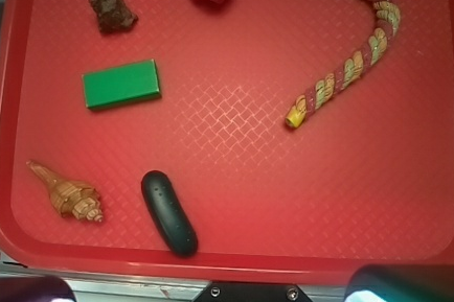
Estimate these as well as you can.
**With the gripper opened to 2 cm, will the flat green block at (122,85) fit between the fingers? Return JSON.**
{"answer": false}

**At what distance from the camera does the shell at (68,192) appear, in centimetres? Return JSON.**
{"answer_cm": 25.8}

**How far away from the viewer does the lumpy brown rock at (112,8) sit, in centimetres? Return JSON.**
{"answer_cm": 27.0}

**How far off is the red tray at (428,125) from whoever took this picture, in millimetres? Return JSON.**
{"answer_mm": 286}

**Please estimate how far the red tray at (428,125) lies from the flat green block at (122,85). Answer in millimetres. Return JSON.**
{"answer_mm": 259}

